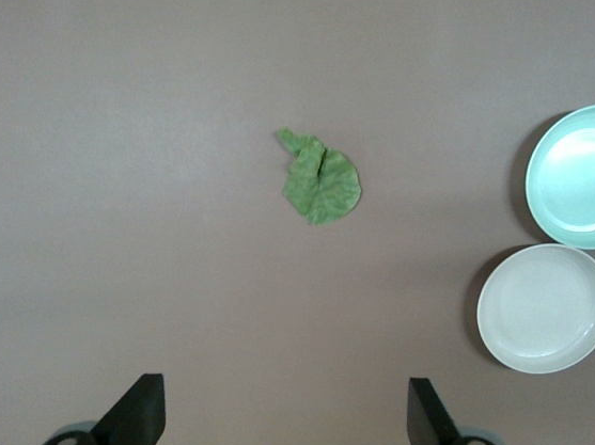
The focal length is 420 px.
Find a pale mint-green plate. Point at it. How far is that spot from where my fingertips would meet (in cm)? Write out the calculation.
Where the fingertips would meet: pixel (287, 397), depth ≈ 16.4 cm
Pale mint-green plate: pixel (589, 175), depth ≈ 58.7 cm
Forward = object depth - fingertip depth = 58.7 - 16.4 = 42.3 cm
Right of the fingertips ≈ 40.5 cm
Down from the fingertips ≈ -15.7 cm
Straight-line distance = sqrt(forward^2 + right^2 + down^2) = sqrt(42.3^2 + 40.5^2 + (-15.7)^2) = 60.6 cm
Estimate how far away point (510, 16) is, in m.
0.56
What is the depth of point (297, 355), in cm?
63.6
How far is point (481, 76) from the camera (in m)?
0.57
